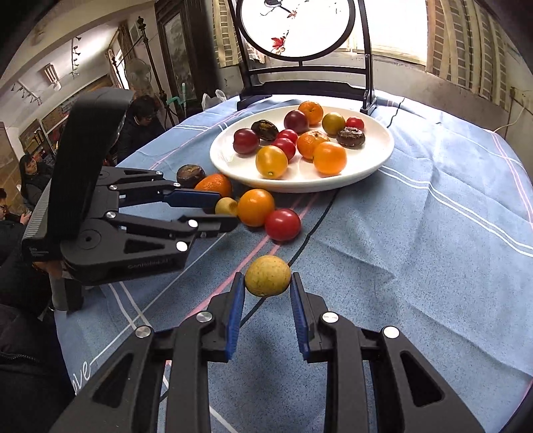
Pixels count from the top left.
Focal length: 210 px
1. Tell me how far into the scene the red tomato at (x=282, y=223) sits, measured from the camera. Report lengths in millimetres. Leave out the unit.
168
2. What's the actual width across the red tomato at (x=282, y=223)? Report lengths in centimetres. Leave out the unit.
3.1
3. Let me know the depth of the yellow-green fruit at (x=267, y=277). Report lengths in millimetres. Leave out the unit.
111
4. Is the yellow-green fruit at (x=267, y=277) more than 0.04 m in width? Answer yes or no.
No.
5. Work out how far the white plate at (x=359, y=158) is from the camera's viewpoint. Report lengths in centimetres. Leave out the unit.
23.7
